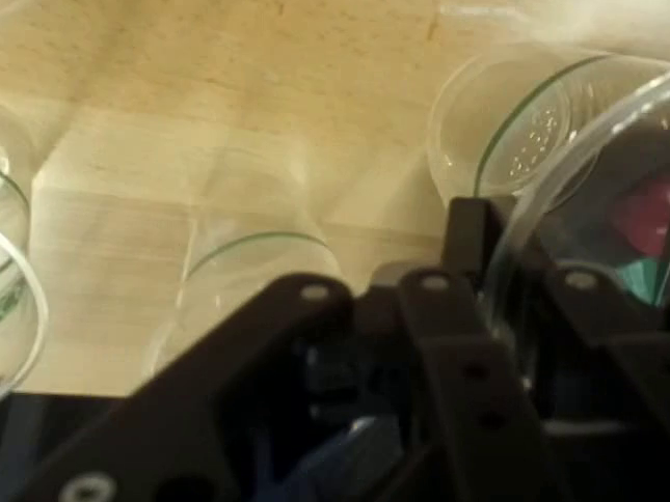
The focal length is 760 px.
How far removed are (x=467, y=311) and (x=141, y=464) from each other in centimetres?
5.5

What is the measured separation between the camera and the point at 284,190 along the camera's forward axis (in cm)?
35.1

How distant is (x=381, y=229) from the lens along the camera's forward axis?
36.8cm

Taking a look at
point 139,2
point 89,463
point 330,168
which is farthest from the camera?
point 330,168

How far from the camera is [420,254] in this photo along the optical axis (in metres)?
0.140

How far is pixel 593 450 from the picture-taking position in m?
0.092

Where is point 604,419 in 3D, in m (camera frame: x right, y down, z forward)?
(0.036, 0.023, 0.102)

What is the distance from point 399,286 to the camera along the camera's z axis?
12.8 cm

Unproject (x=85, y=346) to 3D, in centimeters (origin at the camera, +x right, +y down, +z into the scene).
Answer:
(-12.2, 4.7, 38.0)

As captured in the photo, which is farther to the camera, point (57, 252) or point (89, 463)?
point (57, 252)

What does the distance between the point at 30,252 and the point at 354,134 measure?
0.512 feet

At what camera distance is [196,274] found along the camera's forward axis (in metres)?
0.357

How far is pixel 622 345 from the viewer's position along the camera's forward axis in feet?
0.339

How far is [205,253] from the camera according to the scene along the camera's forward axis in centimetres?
36.1

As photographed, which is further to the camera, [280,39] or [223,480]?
[280,39]

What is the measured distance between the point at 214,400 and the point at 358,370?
2.9 cm

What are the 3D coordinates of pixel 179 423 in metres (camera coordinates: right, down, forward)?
(-0.019, 0.021, 0.095)

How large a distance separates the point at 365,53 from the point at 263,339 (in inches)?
9.21

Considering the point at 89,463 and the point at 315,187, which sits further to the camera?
the point at 315,187

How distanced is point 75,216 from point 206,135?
0.229ft

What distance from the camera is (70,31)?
0.993 feet

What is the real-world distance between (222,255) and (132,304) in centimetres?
5.4

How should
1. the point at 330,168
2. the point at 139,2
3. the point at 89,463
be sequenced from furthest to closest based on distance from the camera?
the point at 330,168 → the point at 139,2 → the point at 89,463
